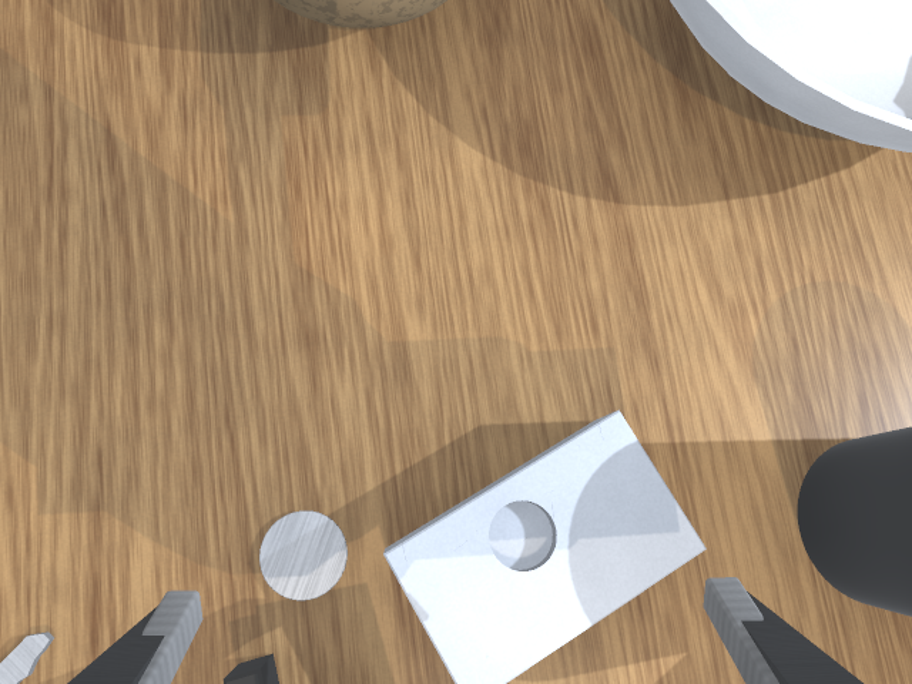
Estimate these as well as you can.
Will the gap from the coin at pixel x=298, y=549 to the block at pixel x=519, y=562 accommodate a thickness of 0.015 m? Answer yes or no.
No.
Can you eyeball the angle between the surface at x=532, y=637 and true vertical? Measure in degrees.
90
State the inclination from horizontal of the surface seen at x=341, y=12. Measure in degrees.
80
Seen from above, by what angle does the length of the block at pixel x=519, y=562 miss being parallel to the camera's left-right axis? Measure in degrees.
31
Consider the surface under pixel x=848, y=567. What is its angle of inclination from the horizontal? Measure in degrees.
88
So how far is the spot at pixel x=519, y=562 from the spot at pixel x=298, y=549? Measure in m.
0.059
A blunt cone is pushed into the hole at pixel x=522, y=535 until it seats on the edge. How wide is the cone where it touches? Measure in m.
0.017
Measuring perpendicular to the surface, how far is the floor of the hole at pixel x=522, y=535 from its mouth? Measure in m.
0.005
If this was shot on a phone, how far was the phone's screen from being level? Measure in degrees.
13
